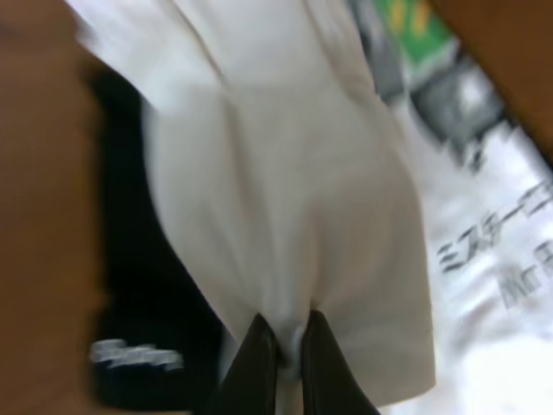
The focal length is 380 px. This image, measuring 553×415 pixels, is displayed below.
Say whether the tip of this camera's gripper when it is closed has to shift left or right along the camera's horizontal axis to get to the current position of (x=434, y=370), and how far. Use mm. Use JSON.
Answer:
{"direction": "right", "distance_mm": 70}

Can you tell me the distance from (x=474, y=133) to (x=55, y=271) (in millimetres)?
236

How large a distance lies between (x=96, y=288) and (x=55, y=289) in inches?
0.86

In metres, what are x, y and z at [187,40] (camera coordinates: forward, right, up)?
(0.198, -0.047, 0.088)

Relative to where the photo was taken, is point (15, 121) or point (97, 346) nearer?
point (97, 346)

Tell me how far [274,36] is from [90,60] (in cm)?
11.1

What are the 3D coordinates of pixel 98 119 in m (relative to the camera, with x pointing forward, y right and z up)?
(0.216, -0.101, 0.050)

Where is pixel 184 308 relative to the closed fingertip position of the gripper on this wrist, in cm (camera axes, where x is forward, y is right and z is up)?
(9.0, -4.8, -1.5)

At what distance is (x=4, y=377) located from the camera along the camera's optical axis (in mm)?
196

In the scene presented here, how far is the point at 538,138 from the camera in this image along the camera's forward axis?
0.201 metres

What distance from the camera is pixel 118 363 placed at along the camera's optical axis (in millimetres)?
179

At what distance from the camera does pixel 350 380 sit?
0.062 metres

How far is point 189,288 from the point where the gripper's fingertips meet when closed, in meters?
0.105

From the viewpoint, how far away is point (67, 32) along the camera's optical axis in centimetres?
22.5

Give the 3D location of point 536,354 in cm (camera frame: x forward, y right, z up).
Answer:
(17.3, 12.5, -7.1)

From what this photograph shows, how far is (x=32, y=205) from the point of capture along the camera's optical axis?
209 millimetres

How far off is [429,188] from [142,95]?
6.35 inches

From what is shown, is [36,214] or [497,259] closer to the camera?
[497,259]

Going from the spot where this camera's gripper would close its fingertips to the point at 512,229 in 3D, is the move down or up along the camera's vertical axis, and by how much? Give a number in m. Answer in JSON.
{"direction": "up", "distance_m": 0.023}

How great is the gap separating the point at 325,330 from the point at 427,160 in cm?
13.8

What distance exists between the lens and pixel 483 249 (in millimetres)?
182

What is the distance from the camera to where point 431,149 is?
0.630 feet

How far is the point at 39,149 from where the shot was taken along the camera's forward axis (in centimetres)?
21.4

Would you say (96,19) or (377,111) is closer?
(377,111)

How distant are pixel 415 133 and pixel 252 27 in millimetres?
102
